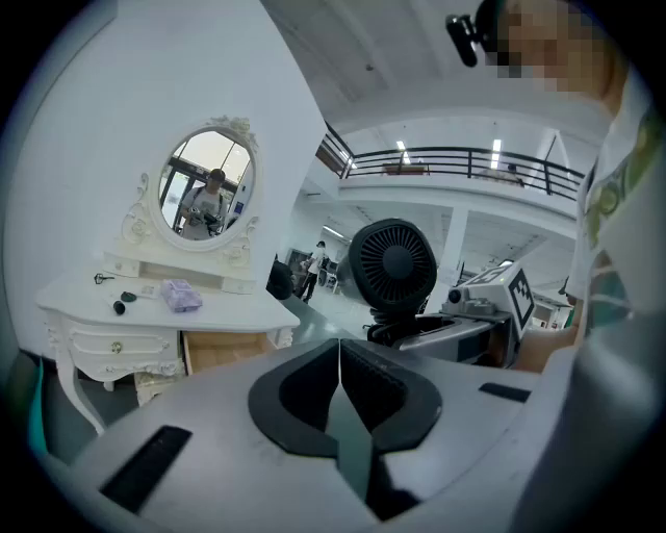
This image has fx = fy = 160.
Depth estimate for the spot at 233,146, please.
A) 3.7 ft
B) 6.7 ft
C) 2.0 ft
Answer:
C
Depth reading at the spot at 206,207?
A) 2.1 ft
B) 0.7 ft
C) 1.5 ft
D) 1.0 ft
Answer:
A
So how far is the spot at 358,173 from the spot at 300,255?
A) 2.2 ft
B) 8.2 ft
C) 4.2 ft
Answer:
B
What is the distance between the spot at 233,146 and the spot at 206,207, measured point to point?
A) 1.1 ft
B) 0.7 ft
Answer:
A
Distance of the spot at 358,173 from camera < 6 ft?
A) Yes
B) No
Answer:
B
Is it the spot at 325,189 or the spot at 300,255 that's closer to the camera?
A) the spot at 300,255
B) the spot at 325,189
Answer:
B
